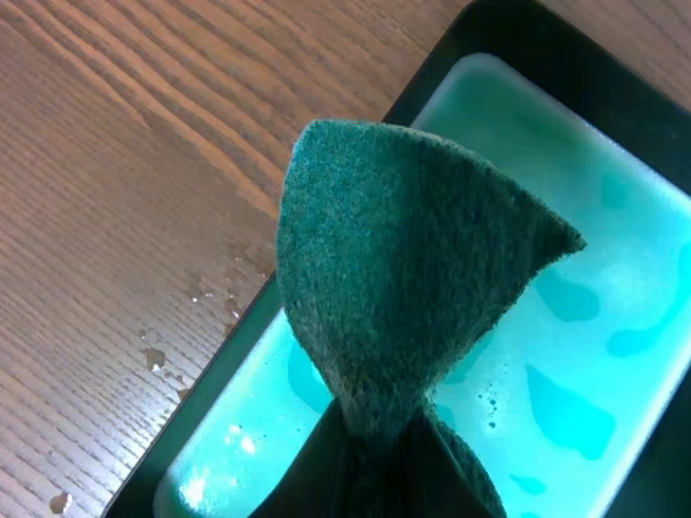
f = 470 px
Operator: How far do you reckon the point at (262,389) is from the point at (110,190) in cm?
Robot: 10.9
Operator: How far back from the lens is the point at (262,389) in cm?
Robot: 20.3
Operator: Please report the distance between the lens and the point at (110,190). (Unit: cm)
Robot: 21.0
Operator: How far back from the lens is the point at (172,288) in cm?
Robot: 20.8
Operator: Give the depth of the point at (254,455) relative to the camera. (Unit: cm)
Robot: 20.2
